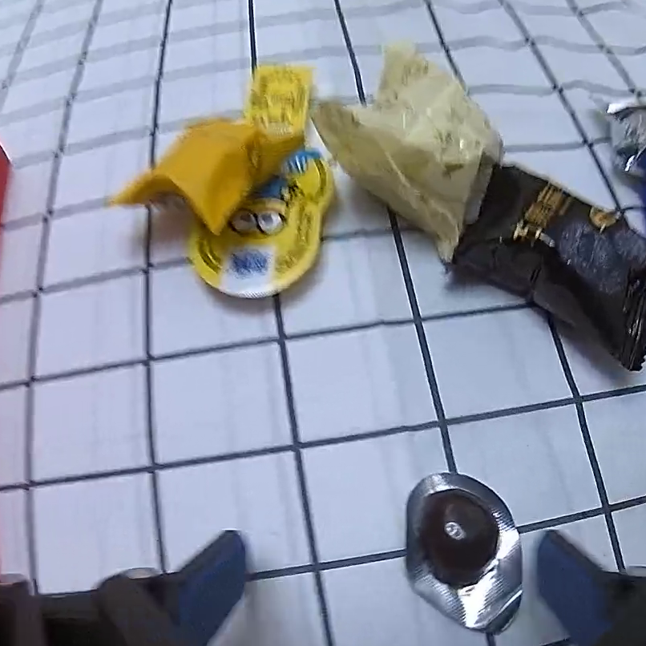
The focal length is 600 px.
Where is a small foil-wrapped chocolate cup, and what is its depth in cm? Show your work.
Location: (462, 538)
Opposite edges: (464, 476), (464, 626)
Span in the image = 626 − 476 = 150 px
Real span ≈ 4.5 cm
Distance = focal length × real span ÷ span in the image = 600 × 4.5 ÷ 150 = 18.0 cm
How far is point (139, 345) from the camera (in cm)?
19.5
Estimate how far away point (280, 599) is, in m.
0.168
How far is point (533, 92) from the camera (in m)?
0.250
